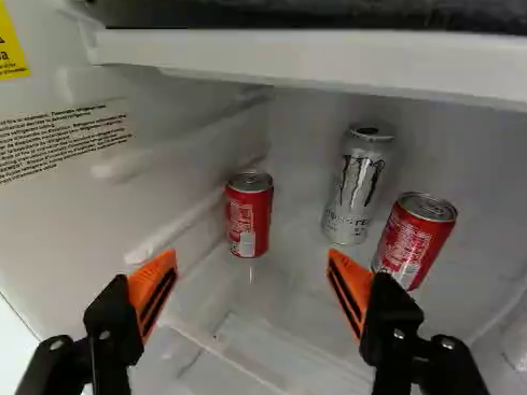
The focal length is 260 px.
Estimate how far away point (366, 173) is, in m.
0.292
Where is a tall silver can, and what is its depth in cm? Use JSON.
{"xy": [358, 185], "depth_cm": 30.2}
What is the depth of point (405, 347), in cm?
10.9
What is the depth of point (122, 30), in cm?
13.3
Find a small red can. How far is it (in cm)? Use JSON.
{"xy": [249, 215], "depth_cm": 29.4}
